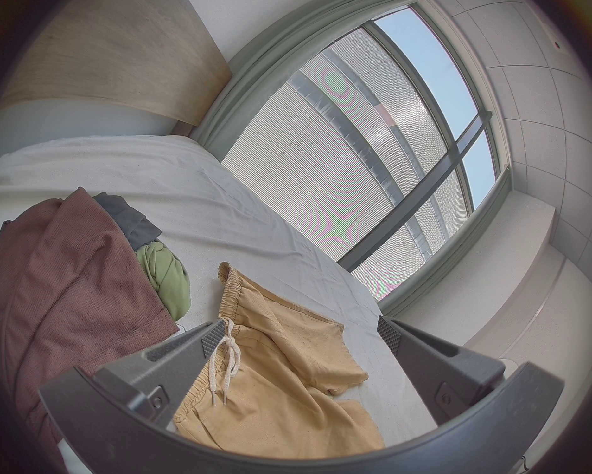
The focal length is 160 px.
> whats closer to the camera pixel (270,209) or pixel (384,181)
pixel (270,209)
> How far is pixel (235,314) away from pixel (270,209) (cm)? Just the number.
84.8
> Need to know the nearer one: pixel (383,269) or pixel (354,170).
pixel (354,170)
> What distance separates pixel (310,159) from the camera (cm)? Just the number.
108.2
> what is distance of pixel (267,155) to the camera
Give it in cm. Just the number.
104.6
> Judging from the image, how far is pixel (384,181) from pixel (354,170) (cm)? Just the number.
28.6
